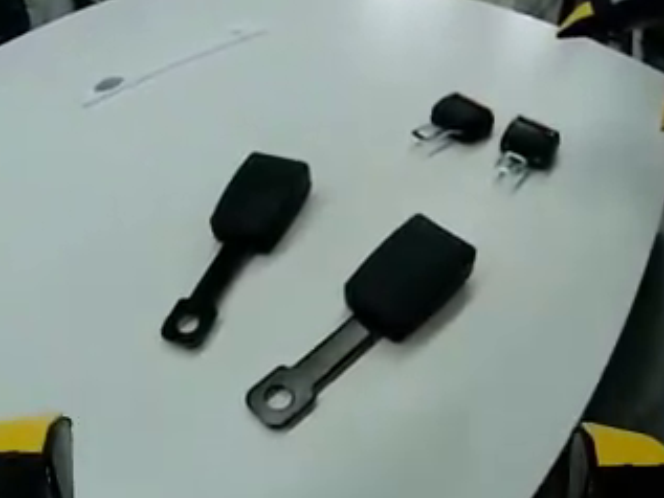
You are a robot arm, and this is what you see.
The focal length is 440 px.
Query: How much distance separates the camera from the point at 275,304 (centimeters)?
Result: About 26.6 cm.
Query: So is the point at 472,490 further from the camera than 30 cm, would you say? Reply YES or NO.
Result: NO.
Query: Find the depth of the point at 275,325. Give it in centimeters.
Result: About 25.6 cm.
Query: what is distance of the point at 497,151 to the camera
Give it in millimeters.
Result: About 375 mm.
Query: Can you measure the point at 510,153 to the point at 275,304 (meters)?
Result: About 0.246 m.
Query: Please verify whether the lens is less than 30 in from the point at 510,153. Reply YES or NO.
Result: YES.
